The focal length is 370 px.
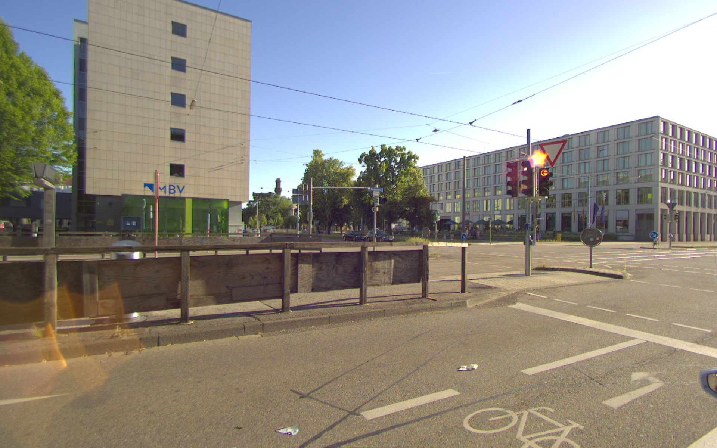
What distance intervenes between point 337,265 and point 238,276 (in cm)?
163

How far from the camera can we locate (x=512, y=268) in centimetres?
1295

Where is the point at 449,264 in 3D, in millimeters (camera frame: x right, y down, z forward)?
(3561, 1452, 14865)

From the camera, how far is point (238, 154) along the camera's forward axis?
38625mm

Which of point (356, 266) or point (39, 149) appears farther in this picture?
point (39, 149)

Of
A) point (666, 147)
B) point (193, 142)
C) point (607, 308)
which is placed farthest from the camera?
point (666, 147)

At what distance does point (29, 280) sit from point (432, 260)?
45.8ft

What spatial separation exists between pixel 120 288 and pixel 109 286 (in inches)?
4.6

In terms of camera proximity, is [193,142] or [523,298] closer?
[523,298]

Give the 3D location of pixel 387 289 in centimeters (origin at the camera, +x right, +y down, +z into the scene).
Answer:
(58, 132, 810)

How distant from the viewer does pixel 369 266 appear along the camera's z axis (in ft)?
21.7

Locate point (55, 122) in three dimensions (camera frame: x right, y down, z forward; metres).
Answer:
(-22.74, -7.45, 27.34)

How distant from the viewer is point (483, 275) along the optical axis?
34.8 ft

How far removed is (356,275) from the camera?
641 cm

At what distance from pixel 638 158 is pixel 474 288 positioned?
83.7 metres

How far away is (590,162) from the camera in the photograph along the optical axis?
7959 cm

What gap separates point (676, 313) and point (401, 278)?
16.3 ft

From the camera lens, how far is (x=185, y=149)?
118 feet

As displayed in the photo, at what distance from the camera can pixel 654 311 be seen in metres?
6.75

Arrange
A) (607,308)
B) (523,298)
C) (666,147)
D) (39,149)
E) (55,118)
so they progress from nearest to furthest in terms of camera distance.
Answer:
(607,308) < (523,298) < (39,149) < (55,118) < (666,147)

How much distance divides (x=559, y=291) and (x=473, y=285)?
1929 millimetres

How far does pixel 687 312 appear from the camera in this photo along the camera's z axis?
679cm

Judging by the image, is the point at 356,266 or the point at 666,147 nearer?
the point at 356,266
